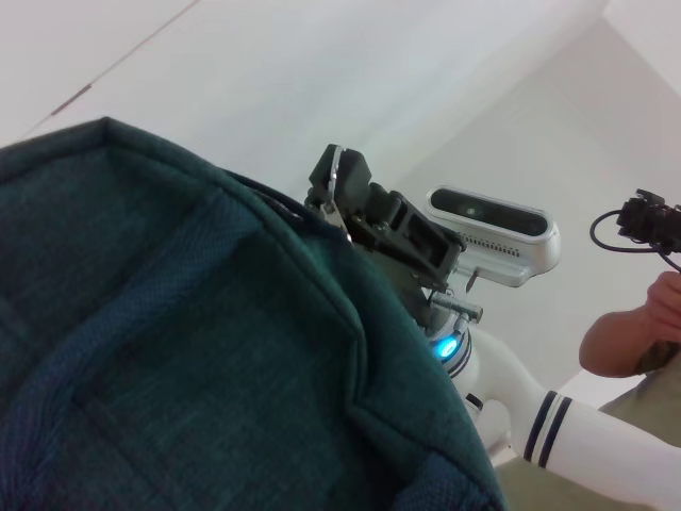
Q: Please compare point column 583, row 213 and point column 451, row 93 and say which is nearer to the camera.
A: point column 451, row 93
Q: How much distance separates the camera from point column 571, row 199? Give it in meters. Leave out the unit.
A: 1.64
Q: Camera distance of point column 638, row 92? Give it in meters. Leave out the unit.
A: 1.65
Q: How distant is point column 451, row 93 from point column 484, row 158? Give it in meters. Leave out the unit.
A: 0.39
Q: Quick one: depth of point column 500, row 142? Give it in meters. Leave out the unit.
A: 1.65
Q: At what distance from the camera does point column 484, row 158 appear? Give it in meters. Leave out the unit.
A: 1.65
